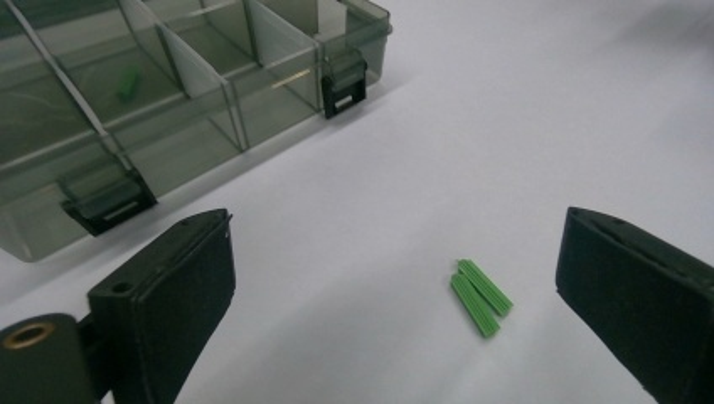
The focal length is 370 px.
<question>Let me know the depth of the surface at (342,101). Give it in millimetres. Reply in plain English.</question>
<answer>The surface at (342,101) appears at a camera distance of 198 millimetres.</answer>
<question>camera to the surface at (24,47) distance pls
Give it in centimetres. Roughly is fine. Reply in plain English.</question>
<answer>The camera is separated from the surface at (24,47) by 20 centimetres.</answer>
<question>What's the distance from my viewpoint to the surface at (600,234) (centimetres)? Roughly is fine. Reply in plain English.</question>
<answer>The surface at (600,234) is at a depth of 8 centimetres.</answer>
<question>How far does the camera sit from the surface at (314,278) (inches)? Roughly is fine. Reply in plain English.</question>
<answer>The z-distance from the camera to the surface at (314,278) is 6 inches.</answer>
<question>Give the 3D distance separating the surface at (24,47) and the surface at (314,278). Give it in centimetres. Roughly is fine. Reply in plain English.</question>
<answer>distance from the surface at (24,47) to the surface at (314,278) is roughly 21 centimetres</answer>
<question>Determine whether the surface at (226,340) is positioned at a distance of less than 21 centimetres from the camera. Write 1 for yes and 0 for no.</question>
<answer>1</answer>
